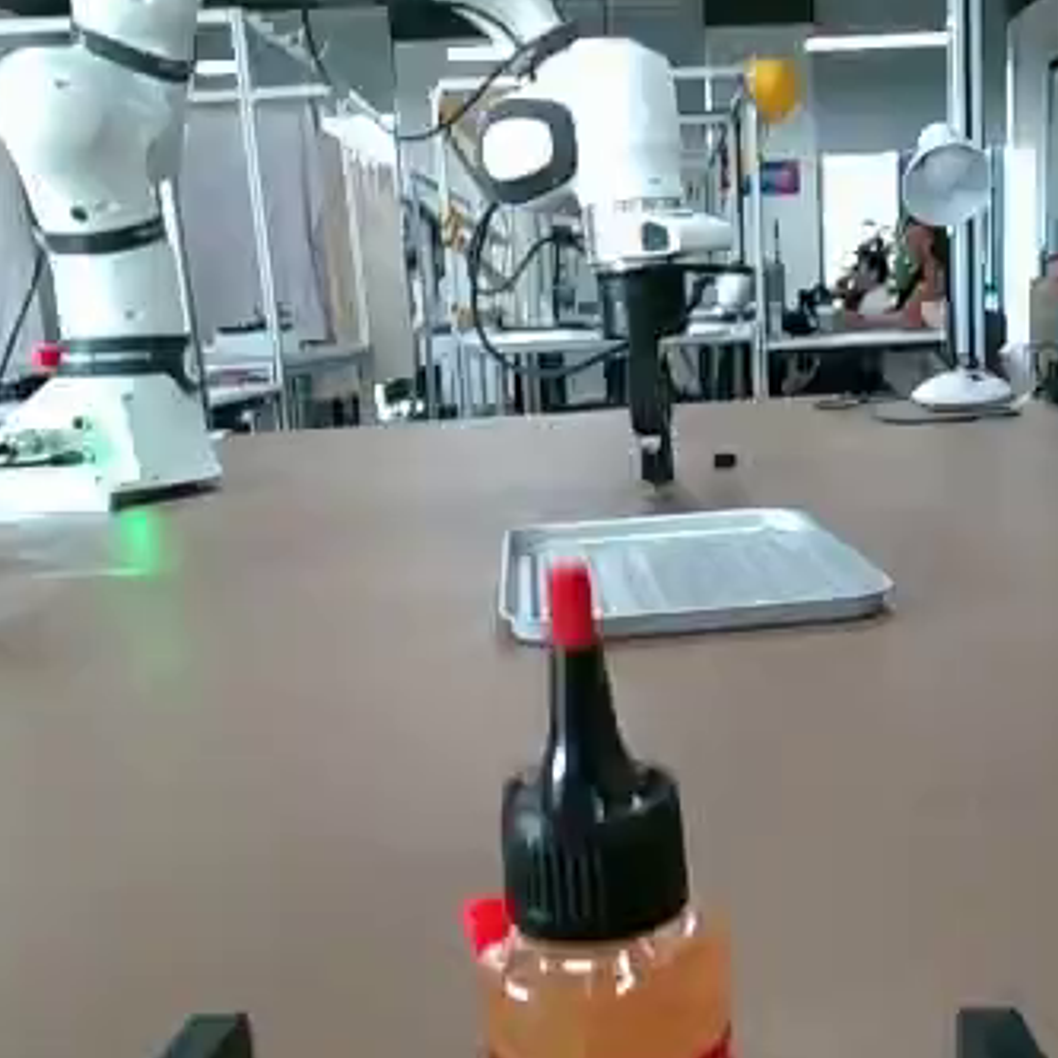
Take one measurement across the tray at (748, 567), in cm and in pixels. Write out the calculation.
Real span ≈ 20.0 cm
Edge pixels: (501, 589), (862, 559)
Span in pixels = sqrt((862 - 501)^2 + (589 - 559)^2) = 362 px
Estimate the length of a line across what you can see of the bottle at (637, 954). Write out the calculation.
Real span ≈ 3.0 cm
Edge pixels: (481, 971), (724, 946)
Span in pixels = sqrt((724 - 481)^2 + (971 - 946)^2) = 244 px
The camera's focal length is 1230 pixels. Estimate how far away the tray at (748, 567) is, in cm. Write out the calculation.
Distance from the camera = focal length * real span / span in pixels = 1230 * 20.0 / 362 = 68.0 cm
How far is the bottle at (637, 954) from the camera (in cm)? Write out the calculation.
Distance from the camera = focal length * real span / span in pixels = 1230 * 3.0 / 244 = 15.1 cm
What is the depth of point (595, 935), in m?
0.145
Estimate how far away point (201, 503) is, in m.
1.105
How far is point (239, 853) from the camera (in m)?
0.380
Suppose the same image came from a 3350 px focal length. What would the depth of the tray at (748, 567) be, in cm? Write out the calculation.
Distance from the camera = focal length * real span / span in pixels = 3350 * 20.0 / 362 = 185.1 cm
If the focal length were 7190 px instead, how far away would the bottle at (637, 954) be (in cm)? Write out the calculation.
Distance from the camera = focal length * real span / span in pixels = 7190 * 3.0 / 244 = 88.4 cm
